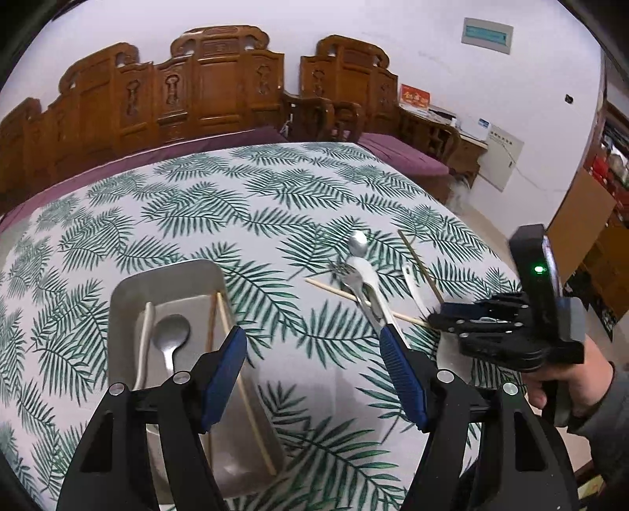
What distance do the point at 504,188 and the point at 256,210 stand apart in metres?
1.772

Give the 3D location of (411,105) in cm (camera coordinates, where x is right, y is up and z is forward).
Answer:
(70.3, 116.8, 135.3)

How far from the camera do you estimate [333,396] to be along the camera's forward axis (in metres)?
0.198

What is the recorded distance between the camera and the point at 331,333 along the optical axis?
0.246 meters

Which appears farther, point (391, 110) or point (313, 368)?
point (391, 110)

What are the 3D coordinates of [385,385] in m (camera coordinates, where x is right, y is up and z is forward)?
(0.070, -0.116, 0.209)

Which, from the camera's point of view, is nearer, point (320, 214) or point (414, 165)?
point (320, 214)

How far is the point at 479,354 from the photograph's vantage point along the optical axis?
160 mm

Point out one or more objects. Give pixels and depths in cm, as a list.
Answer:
- spoon (170, 334): 20.8 cm
- tray (122, 298): 18.7 cm

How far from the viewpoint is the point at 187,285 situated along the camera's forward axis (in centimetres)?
23.5

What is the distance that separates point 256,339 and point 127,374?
5.41 inches

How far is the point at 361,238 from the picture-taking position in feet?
1.095

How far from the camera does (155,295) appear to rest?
0.730ft

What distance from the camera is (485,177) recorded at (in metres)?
1.385

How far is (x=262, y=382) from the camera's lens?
0.200 meters

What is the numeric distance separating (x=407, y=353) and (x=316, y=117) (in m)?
0.915

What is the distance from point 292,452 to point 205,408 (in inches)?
5.66

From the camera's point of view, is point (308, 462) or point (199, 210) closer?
point (308, 462)
